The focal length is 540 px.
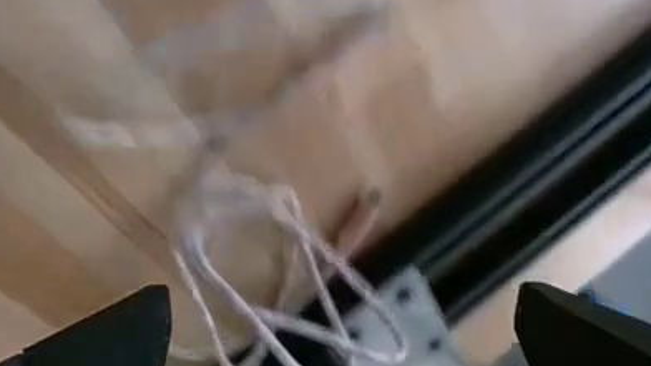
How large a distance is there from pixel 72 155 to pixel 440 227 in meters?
0.16

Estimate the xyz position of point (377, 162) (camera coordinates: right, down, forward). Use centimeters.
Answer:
(2.2, -0.9, 23.6)

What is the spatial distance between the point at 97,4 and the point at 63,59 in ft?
0.06

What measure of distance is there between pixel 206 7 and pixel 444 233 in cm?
14.6

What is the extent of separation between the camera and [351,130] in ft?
0.73

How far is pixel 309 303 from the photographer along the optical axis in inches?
9.87

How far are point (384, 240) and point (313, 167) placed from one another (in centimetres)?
6.0

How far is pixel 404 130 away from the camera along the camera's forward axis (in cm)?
23.6

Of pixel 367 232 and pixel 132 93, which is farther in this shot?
pixel 367 232

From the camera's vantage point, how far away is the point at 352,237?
24.5cm

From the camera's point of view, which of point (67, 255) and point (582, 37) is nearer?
point (67, 255)

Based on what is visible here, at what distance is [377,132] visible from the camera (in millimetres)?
229

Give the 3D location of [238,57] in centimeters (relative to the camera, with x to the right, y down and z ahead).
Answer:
(-3.0, -4.2, 18.4)

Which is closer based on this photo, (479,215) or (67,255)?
(67,255)

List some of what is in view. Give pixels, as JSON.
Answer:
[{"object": "white cord", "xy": [264, 291]}]

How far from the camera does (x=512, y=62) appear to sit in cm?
24.9

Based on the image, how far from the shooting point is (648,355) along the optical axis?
0.07 meters

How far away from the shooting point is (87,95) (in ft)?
0.54
